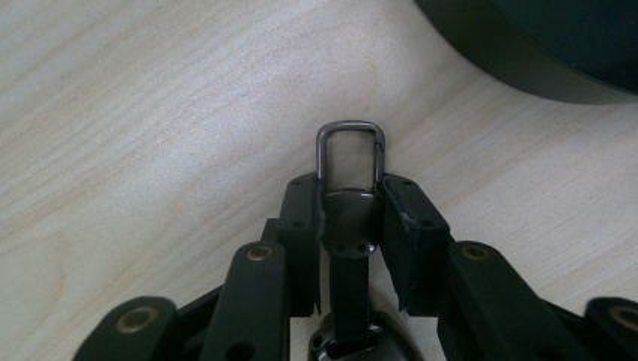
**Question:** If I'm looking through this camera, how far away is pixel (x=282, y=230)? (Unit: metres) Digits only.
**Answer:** 0.072

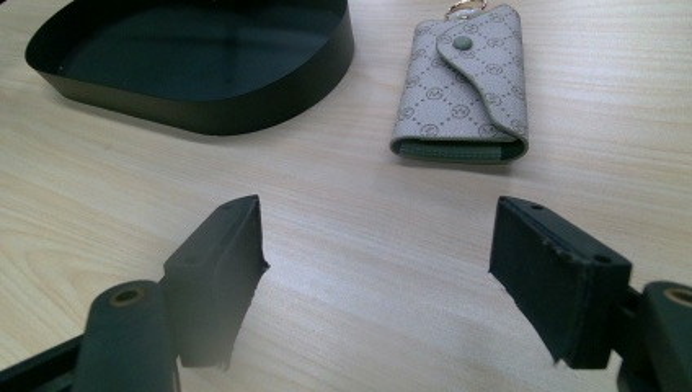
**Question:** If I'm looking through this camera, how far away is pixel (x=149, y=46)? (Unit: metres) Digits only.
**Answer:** 0.315

